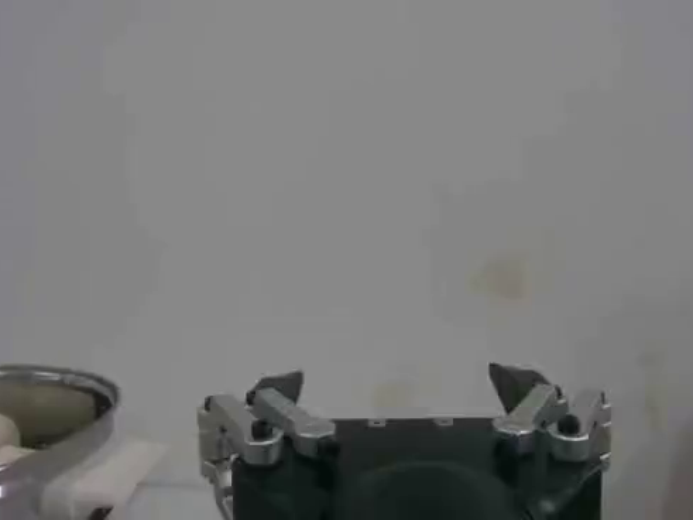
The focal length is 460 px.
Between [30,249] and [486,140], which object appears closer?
[486,140]

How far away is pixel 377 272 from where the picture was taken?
63.2cm

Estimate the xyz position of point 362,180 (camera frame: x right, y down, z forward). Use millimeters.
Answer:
(22, -108, 629)

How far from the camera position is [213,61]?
0.639 metres

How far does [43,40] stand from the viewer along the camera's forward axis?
659 millimetres

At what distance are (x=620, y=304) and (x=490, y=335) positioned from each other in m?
0.185

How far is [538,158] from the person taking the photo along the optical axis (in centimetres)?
60.8

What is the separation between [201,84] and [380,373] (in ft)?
1.529

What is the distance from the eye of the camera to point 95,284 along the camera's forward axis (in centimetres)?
66.6

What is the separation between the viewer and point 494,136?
0.612 metres

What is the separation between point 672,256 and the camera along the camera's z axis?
0.599m

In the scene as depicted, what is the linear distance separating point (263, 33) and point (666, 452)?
0.806 metres

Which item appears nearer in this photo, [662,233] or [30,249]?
[662,233]

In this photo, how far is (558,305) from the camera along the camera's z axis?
61.4 cm

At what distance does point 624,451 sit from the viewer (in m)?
0.613

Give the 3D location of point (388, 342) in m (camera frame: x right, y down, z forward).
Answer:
(0.059, 0.114, 0.634)

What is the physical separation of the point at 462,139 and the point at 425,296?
21.8 centimetres

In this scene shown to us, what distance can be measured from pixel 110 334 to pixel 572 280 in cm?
64.8

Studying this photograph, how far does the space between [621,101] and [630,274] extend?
0.236 metres

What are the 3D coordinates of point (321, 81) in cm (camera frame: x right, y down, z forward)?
(-3.3, -24.1, 62.8)
